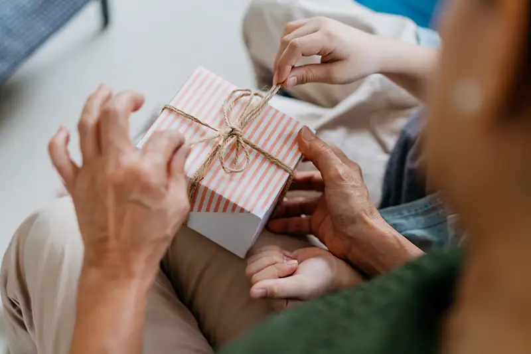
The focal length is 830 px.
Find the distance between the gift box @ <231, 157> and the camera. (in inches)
27.2
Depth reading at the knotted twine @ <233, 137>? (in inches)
27.2
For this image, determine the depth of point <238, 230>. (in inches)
27.6
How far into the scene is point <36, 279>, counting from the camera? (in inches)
28.5
